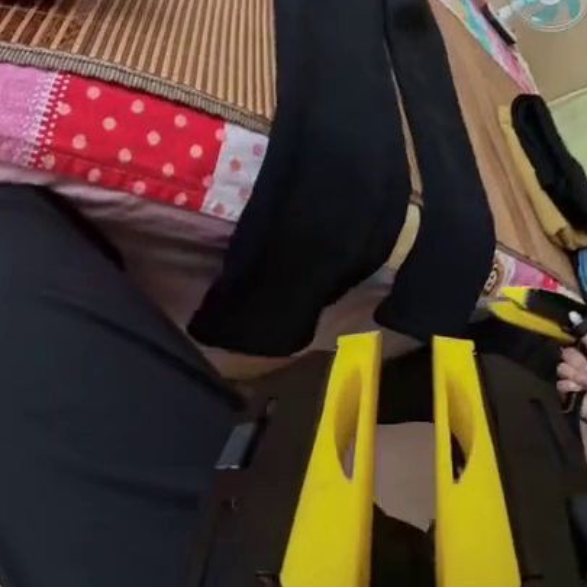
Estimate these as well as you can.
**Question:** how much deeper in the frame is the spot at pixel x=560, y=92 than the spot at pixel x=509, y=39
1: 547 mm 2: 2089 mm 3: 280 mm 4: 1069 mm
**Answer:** 1

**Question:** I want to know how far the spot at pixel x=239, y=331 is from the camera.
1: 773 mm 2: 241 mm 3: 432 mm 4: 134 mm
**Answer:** 3

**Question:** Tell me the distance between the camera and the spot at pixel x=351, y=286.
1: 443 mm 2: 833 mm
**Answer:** 1

